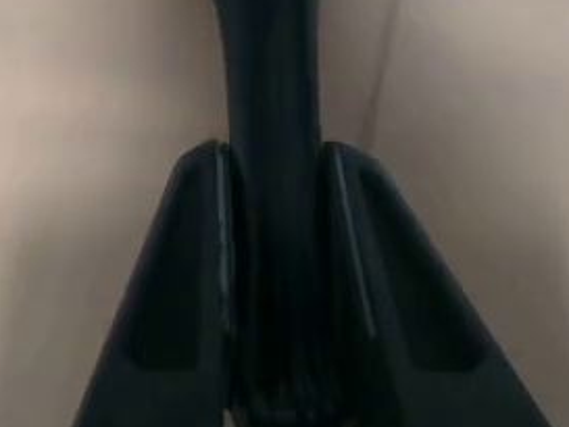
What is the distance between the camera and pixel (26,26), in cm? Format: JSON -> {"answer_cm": 16.2}
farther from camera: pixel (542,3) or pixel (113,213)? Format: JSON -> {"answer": "pixel (542,3)"}
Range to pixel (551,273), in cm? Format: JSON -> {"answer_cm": 15.6}
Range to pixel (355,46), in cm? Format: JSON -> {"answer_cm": 17.0}
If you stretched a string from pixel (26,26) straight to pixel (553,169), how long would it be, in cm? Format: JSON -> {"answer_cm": 13.2}
